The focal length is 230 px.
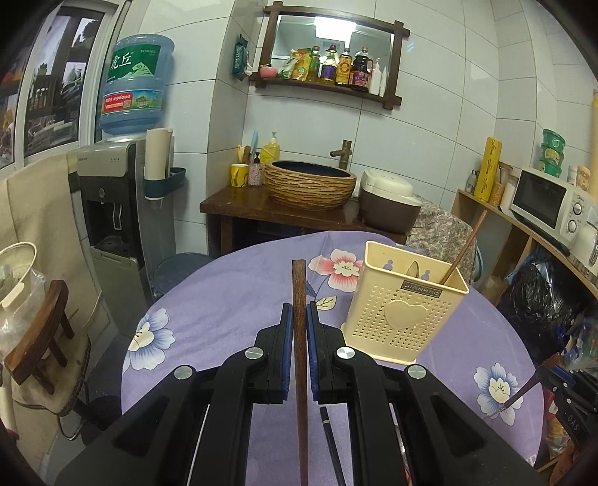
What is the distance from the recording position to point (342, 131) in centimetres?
104.5

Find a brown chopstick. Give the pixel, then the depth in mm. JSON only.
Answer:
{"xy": [300, 337], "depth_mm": 111}

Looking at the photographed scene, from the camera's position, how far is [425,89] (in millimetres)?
870

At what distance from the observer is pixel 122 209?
0.593 metres

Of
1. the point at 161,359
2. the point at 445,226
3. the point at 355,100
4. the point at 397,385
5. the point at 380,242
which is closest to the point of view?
the point at 397,385

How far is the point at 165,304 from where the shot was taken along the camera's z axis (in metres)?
0.323

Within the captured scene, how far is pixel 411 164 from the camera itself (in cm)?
108.8

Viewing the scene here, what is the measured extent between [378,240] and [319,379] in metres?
0.636

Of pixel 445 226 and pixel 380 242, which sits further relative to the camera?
pixel 445 226

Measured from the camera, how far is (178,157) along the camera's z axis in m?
0.770

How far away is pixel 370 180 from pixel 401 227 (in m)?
0.202

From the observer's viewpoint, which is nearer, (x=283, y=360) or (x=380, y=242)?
(x=283, y=360)

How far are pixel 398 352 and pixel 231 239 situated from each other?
73.9 centimetres

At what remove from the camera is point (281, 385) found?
67 mm

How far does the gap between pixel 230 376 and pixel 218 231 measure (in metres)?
0.982

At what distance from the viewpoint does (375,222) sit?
2.556ft

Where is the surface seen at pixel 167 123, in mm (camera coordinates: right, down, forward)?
(-529, -506, 699)

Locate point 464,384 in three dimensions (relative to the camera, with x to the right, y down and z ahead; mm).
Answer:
(266, 217, 253)
